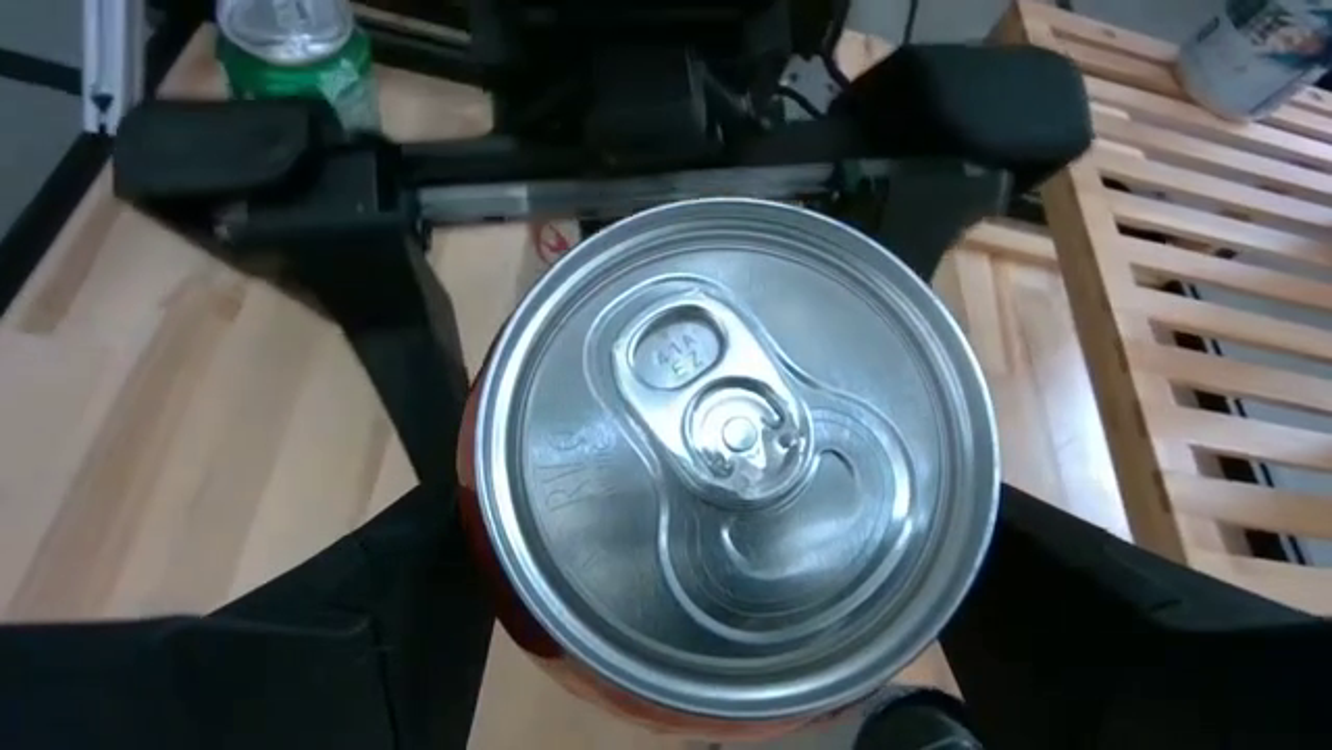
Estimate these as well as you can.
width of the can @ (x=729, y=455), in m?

approximately 0.055 metres

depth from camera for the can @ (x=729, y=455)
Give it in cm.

approximately 6.9 centimetres

